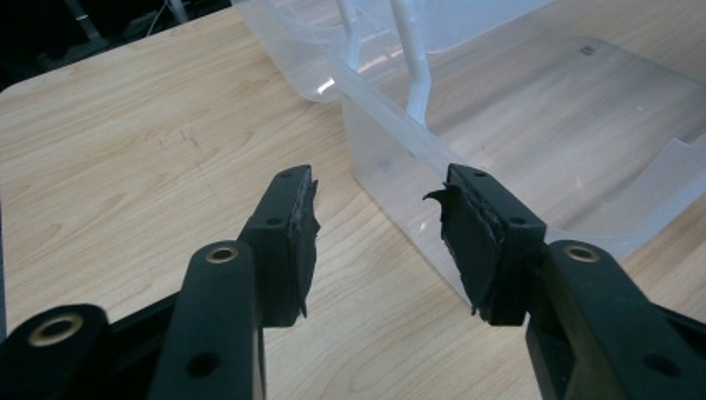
Operator: For the point at (257, 237) and the point at (243, 115), which is farther from the camera?
(A) the point at (257, 237) (B) the point at (243, 115)
Robot: B
Operator: Estimate the camera's range to the point at (268, 240).
(A) 80 millimetres (B) 39 millimetres
Robot: A
Operator: Tell me the distance between the camera and the point at (618, 149).
(A) 573 millimetres (B) 281 millimetres (C) 818 millimetres (D) 402 millimetres
Robot: B
Operator: Looking at this photo, what's the depth of the point at (425, 147)?
(A) 165 millimetres (B) 58 millimetres (C) 97 millimetres
Robot: A
